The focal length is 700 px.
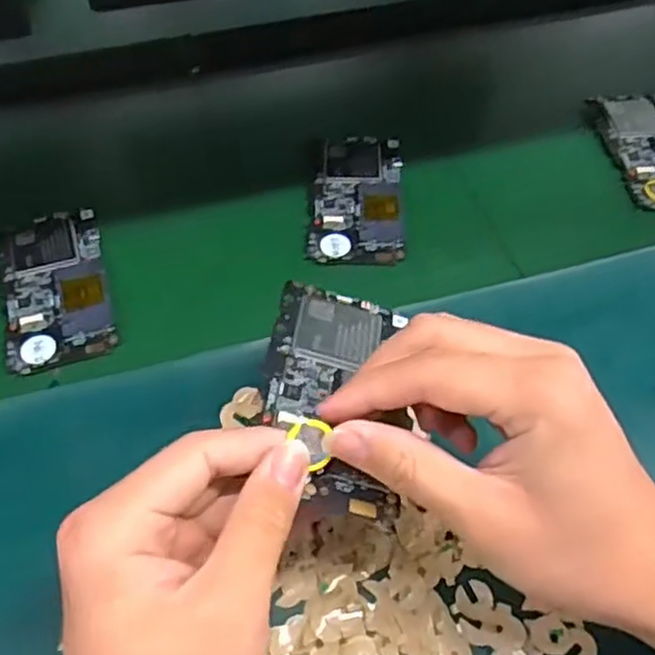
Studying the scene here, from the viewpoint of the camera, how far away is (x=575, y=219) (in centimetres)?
48.4

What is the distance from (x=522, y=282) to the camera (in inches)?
17.32

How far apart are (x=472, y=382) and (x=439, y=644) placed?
144 mm

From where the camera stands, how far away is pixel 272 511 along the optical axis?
249mm

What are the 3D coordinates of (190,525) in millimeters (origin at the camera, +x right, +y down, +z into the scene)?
(-52, 76, 268)

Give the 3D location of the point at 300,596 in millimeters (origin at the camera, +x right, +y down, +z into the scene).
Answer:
(-13, 127, 331)

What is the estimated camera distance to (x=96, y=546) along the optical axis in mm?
224

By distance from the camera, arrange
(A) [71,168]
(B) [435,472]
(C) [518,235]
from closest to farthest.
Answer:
1. (B) [435,472]
2. (C) [518,235]
3. (A) [71,168]

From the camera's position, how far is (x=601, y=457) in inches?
9.43

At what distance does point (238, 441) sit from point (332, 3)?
2.645 ft

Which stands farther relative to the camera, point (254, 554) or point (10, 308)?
point (10, 308)

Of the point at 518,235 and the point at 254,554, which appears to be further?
the point at 518,235

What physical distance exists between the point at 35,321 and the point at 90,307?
3.4 centimetres

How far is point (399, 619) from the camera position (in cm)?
32.5

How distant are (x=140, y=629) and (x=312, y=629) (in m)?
0.124

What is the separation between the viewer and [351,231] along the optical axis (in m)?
0.474

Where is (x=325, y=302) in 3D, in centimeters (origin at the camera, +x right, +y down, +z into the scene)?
(-0.1, -1.3, 35.0)

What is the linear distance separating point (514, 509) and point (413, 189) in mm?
297

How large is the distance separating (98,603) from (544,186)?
0.405 m

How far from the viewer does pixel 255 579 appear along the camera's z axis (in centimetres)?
23.1

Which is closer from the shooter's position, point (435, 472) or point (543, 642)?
point (435, 472)

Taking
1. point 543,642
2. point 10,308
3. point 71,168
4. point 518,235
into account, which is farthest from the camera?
point 71,168

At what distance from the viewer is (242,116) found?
0.780 meters
